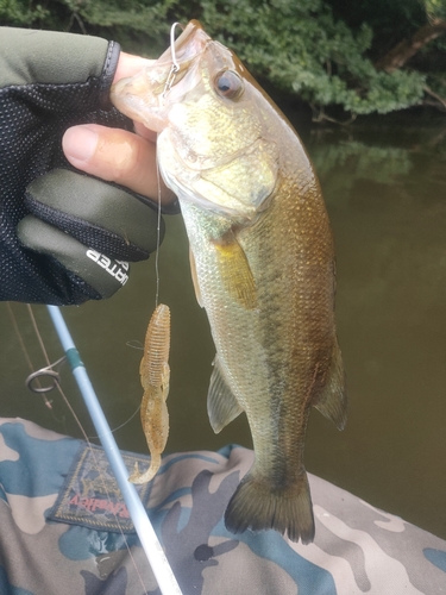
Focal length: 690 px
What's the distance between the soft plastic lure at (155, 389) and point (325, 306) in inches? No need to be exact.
4 inches
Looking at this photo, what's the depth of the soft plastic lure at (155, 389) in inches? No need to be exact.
13 inches from the camera.
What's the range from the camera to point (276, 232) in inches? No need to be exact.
It's 13 inches away.
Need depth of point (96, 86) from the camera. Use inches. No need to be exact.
The camera is 12 inches from point (96, 86).
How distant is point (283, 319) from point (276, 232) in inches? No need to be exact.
Around 2 inches, point to point.
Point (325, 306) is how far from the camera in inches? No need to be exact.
The camera is 13 inches from point (325, 306).
